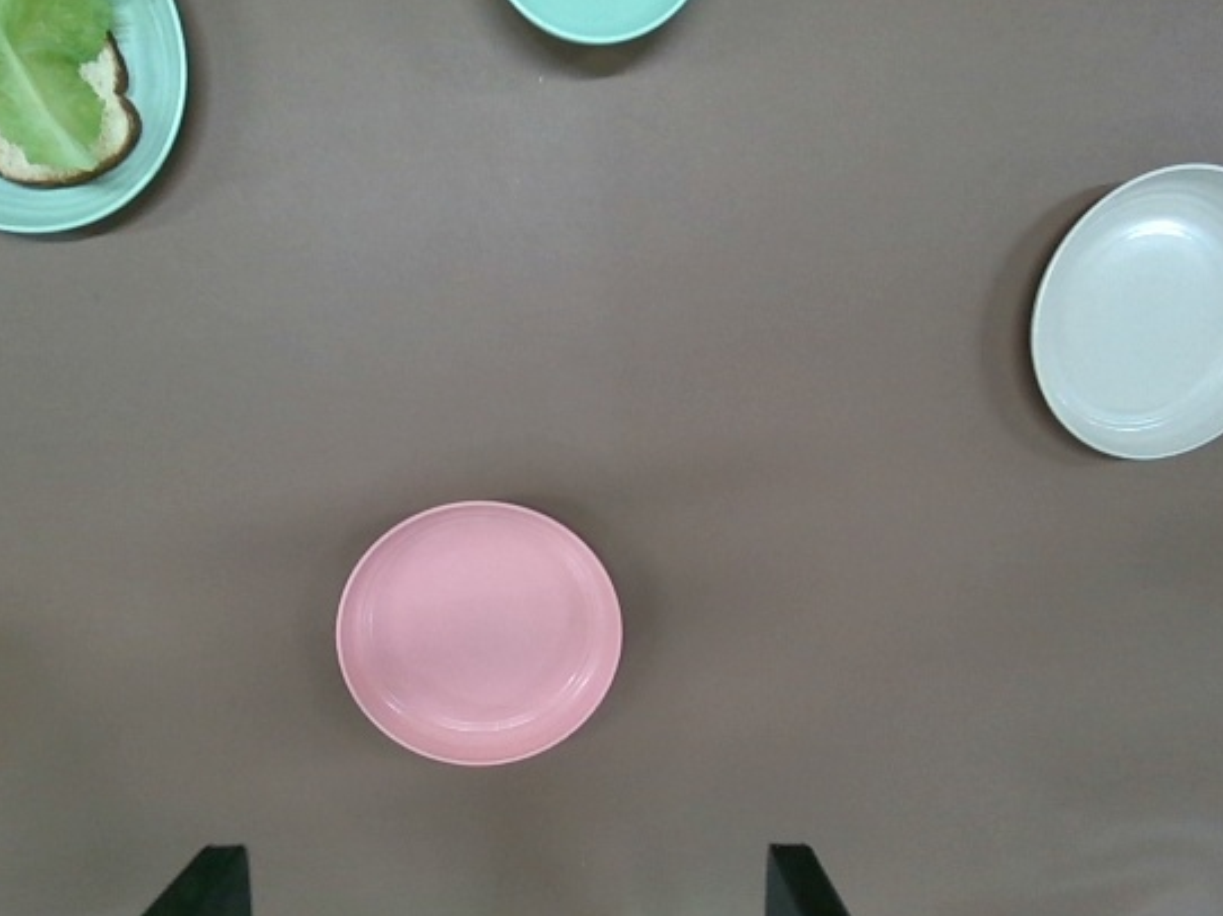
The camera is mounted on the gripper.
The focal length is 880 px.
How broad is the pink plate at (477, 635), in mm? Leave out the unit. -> 197
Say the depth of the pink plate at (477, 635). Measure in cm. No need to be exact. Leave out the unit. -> 63
